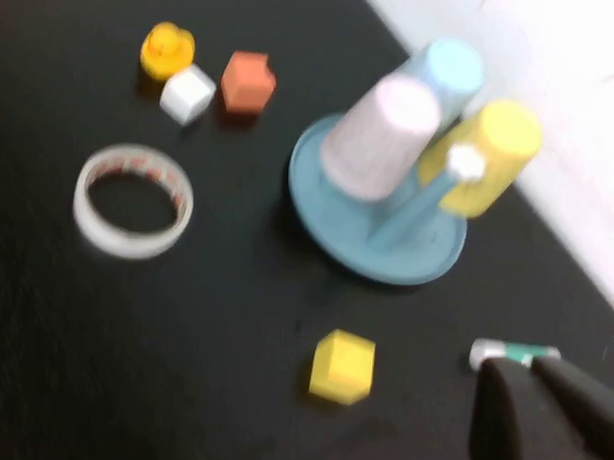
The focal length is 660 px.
If I poke the right side of the duck, as seen in the image, does it move closer to the yellow block located at (x=343, y=360)? no
Is it untrue that the yellow block located at (x=343, y=360) is not right of the duck? yes
If this photo were flipped upside down, would the yellow block located at (x=343, y=360) appear below the duck? no
Suppose the image is mirrored top-to-bottom; is the duck then positioned lower in it than the yellow block located at (x=343, y=360)? yes
